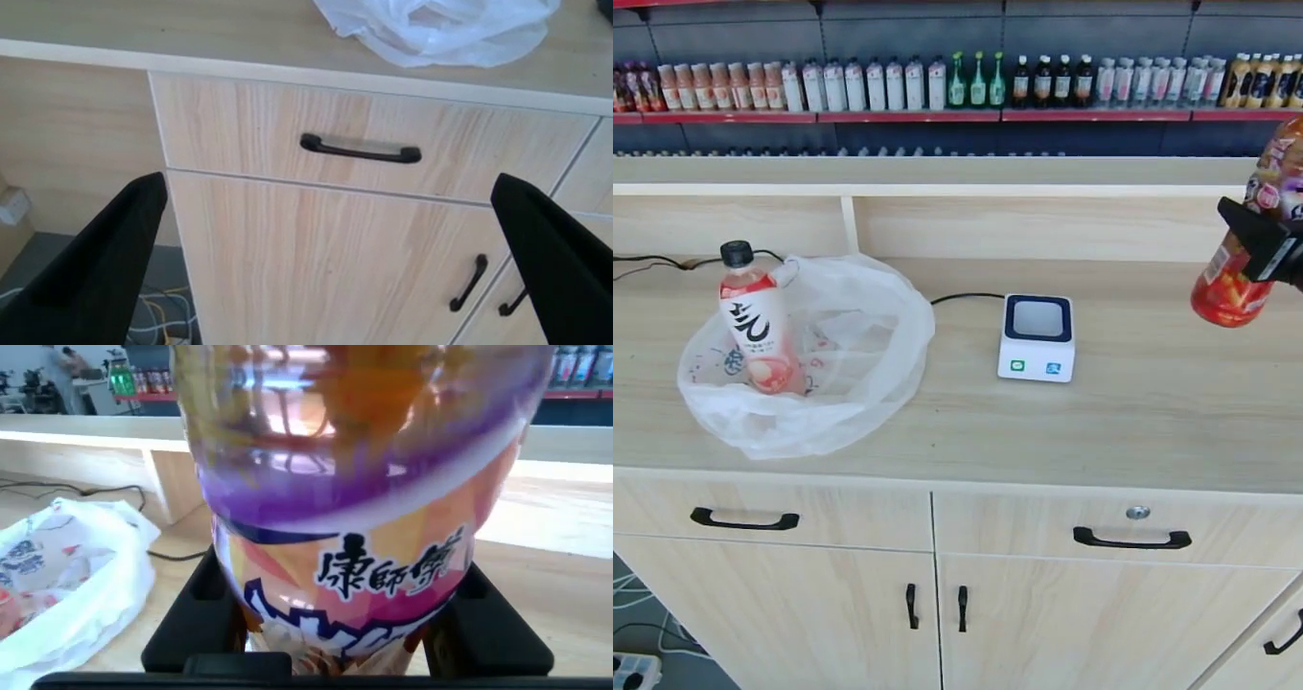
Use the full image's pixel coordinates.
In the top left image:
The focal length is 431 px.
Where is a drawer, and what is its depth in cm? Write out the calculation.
Pixel: (249, 123)
Endpoints: (157, 119), (563, 162)
Size in the image = √((563 − 157)² + (162 − 119)²) = 408 px
Real size ≈ 42.7 cm
Depth = focal length × real size ÷ size in the image = 431 × 42.7 ÷ 408 = 45.1 cm
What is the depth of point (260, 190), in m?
0.515
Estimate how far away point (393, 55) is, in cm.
40.5
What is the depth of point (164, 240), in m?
1.357
